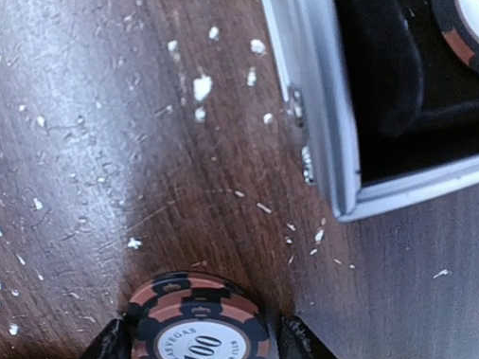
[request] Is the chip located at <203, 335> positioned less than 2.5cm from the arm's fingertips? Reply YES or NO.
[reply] YES
